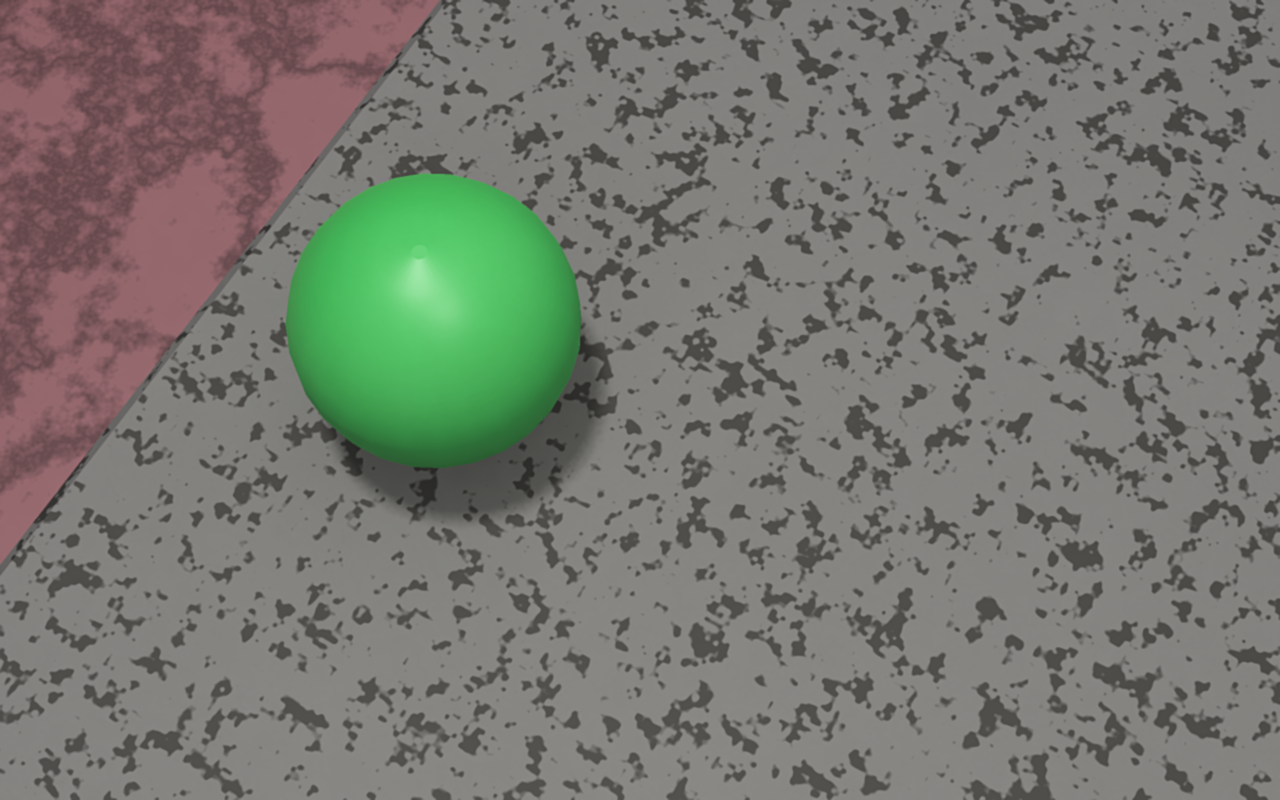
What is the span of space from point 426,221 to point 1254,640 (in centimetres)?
12.6

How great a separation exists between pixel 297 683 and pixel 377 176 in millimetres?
79

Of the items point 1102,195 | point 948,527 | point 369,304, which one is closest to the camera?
point 369,304

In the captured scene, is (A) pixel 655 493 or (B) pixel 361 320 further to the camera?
(A) pixel 655 493

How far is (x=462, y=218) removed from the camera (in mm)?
255

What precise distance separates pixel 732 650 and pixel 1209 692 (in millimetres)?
65

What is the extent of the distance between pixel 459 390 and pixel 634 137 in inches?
2.69

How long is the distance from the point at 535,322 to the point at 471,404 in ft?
0.04

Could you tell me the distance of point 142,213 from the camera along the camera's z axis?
1.37 metres

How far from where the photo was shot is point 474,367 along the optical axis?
0.827 ft

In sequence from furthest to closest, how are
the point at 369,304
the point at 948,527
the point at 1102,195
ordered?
the point at 1102,195 > the point at 948,527 > the point at 369,304

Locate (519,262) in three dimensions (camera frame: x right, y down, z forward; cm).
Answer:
(-1.6, -1.8, 25.5)

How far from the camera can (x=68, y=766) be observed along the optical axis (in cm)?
26.5

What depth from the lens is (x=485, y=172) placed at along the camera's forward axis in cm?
30.2

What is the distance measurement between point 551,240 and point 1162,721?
0.343 feet

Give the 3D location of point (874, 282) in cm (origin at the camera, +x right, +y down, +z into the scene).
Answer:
(3.5, -1.7, 29.4)

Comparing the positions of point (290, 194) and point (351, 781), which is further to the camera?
point (290, 194)

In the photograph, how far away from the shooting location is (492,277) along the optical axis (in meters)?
0.25

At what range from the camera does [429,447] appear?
25.9cm

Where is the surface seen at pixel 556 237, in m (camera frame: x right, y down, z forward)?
(-0.013, -0.024, 0.297)

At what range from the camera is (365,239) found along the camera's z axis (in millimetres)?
254

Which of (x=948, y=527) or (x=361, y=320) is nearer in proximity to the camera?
(x=361, y=320)

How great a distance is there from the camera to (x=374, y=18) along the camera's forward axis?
56.35 inches
